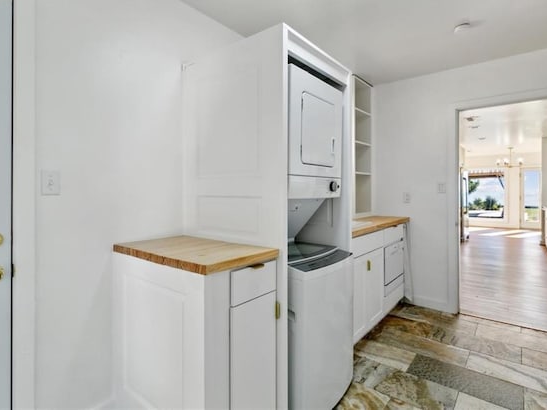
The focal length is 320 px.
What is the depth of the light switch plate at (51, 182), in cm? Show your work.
Edges: (50, 170), (50, 195)
Real span ≈ 11.3 cm
Apparent span = 195 - 170 = 25 px
Depth = focal length · real span / apparent span = 320 · 11.3 / 25 = 144.6 cm
